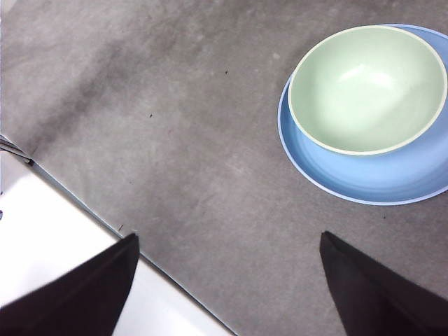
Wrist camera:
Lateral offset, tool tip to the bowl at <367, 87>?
Right by 156 mm
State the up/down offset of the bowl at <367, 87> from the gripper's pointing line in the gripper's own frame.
Up by 26 mm
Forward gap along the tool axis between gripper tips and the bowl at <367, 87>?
261 mm
